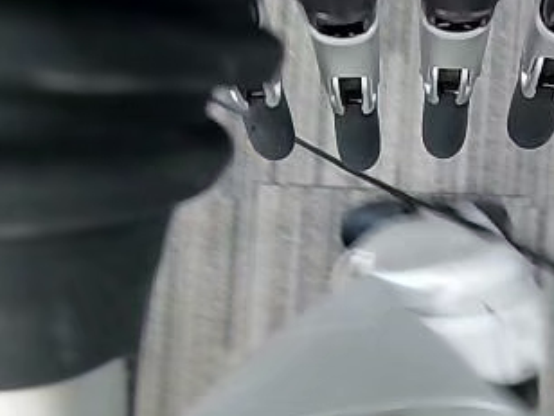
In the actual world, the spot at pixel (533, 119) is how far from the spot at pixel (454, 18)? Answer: approx. 55 mm
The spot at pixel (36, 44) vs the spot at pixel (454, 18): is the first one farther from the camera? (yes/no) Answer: no
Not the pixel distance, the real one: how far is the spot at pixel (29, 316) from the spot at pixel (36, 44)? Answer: approx. 30 mm
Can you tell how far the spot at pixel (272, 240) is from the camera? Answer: approx. 632 mm
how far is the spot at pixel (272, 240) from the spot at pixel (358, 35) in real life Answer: approx. 495 mm
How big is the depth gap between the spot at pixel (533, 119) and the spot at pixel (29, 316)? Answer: approx. 104 mm
